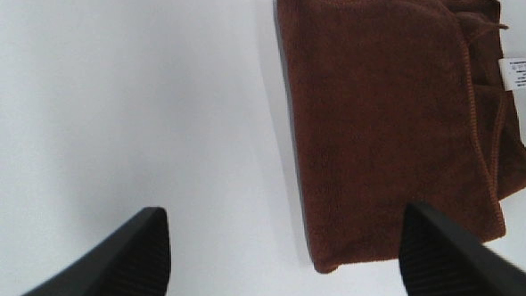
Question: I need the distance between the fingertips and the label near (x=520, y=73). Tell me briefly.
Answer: About 0.306 m from the label near (x=520, y=73).

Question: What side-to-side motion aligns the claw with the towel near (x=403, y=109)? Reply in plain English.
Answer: 0.088 m to the right to line up with the towel near (x=403, y=109).

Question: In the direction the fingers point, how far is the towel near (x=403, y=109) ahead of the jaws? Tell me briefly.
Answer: 0.192 m ahead.

